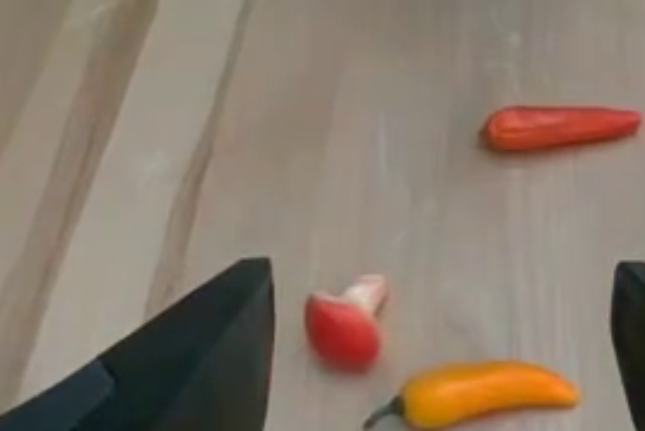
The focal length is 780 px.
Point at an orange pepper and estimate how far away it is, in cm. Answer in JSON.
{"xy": [480, 393], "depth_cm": 22.9}
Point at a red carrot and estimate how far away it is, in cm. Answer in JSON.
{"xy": [557, 128], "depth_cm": 28.0}
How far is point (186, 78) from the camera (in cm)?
33.5
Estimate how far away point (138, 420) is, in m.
0.063
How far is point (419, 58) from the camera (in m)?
0.320
